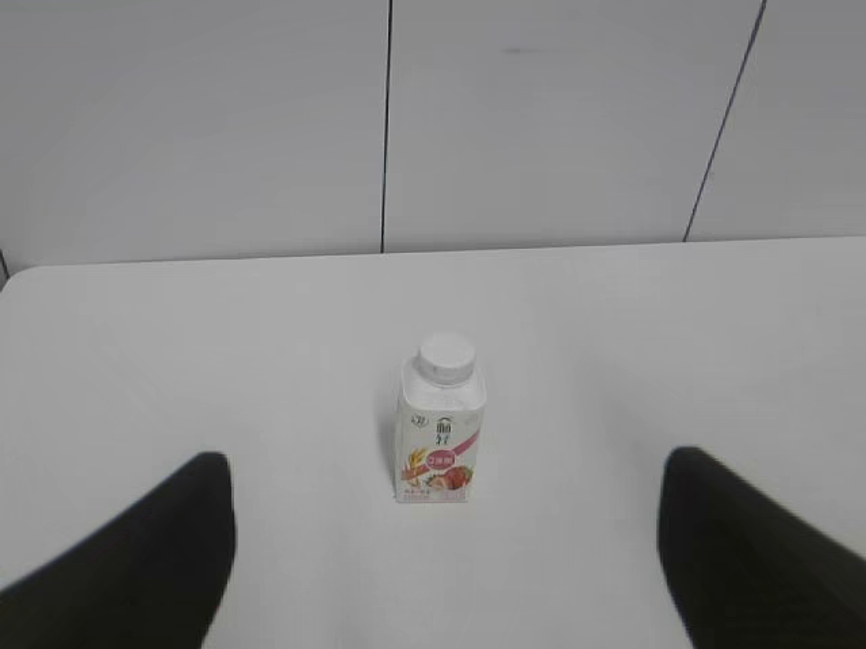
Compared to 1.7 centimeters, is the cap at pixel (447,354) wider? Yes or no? Yes
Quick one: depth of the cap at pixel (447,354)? Approximately 44.3 centimeters
